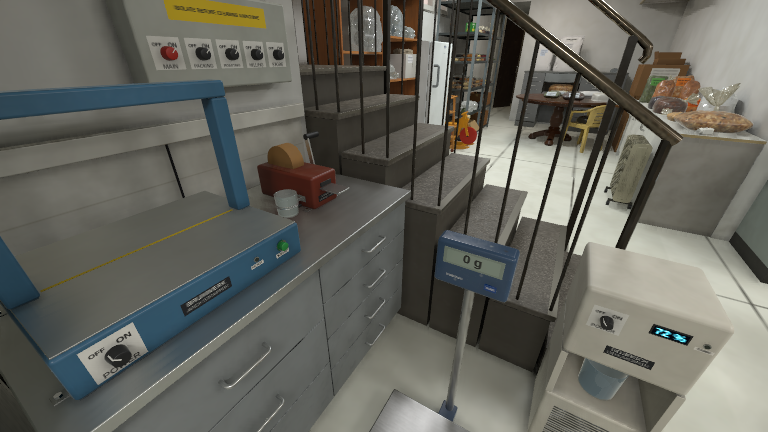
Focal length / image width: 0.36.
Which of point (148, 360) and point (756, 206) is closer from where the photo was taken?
point (148, 360)

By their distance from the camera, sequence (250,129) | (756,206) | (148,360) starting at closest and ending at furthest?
(148,360), (250,129), (756,206)

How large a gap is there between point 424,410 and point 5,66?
159.1cm

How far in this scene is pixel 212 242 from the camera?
2.452ft

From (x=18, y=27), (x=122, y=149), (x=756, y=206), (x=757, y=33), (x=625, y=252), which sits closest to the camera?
(x=18, y=27)

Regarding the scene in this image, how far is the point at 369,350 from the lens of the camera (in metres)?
1.524

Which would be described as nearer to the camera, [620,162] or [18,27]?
[18,27]

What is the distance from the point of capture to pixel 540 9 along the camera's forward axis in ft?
19.879

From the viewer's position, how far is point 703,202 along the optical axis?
244.2 centimetres

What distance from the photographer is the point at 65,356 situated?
0.472m

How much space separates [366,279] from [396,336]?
0.579m

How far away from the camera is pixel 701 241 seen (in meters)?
2.448

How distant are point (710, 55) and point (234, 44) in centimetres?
516.2

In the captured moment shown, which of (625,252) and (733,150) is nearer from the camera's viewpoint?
(625,252)

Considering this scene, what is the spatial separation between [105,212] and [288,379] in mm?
746

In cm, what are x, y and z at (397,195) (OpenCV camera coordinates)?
(5.7, -8.6, 126.5)

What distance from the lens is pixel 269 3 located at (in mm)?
1096

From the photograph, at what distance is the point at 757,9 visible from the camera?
2.761m

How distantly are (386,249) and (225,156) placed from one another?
71.3 centimetres

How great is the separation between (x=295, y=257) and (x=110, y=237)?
45.7 centimetres

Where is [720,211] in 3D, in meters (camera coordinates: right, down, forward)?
(2.692, -0.036, 2.411)

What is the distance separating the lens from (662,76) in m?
3.847

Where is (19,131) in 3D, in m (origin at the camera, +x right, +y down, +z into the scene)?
(-0.883, -0.205, 0.730)
